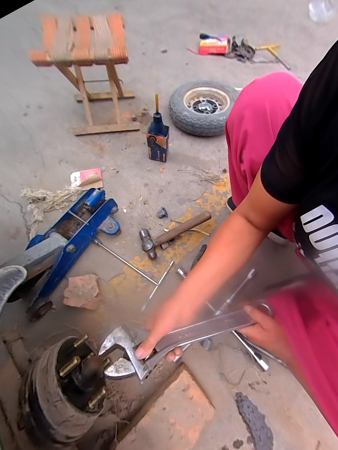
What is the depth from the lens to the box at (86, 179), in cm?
67.0
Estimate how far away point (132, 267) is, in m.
0.543
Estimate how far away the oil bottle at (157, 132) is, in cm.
63.8
